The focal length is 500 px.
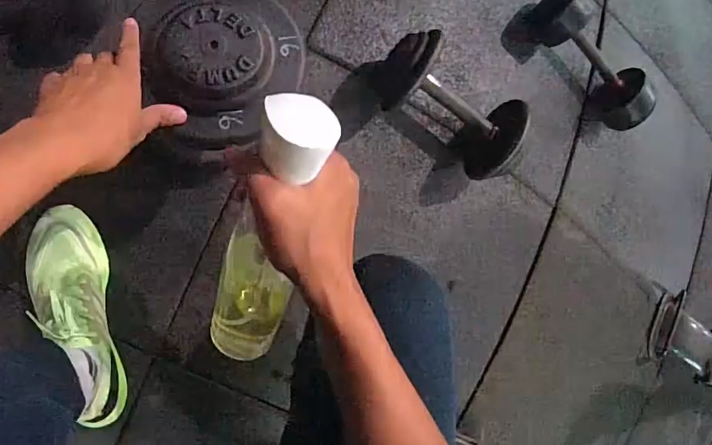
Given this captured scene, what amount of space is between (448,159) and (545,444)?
21.92 inches

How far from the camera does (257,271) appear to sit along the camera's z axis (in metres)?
0.43

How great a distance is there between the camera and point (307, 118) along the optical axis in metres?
0.32

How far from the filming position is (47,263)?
530mm

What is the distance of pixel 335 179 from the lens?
354 millimetres

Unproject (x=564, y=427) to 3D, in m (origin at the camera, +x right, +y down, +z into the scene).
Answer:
(0.441, 0.367, 0.865)

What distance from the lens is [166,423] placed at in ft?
2.04

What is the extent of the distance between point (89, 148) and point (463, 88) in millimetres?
627

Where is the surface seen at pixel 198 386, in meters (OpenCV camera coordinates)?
(-0.217, 0.230, 0.639)

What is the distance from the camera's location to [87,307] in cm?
52.1

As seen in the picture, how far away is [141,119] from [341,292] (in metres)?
0.20

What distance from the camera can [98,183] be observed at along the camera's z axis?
0.61 m

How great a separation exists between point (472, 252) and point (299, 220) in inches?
20.19

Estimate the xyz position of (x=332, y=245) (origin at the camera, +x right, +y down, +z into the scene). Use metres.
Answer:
(-0.017, 0.016, 0.347)

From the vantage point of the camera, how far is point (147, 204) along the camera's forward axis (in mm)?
624

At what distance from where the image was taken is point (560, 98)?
0.86 metres

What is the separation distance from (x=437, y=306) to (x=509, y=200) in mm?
223
